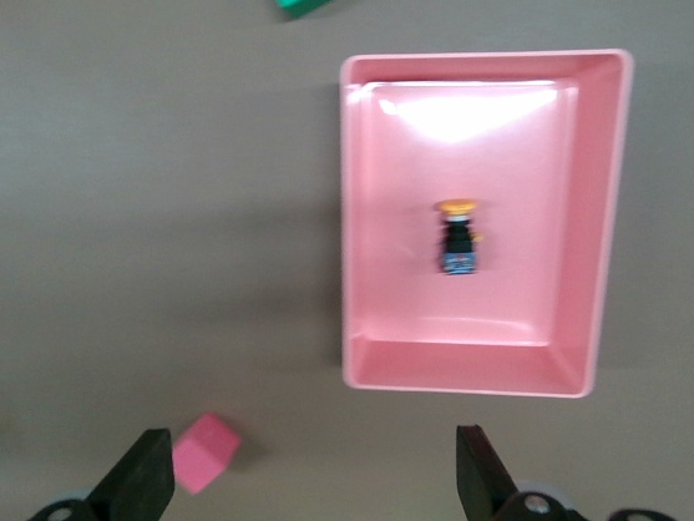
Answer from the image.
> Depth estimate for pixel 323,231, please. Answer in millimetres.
about 565 mm
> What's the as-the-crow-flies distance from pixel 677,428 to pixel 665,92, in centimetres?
about 38.7 cm
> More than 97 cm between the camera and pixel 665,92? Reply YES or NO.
NO
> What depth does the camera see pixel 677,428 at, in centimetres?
about 57.1 cm
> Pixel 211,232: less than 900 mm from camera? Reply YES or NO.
YES
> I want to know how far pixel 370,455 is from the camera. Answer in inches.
about 24.8 in
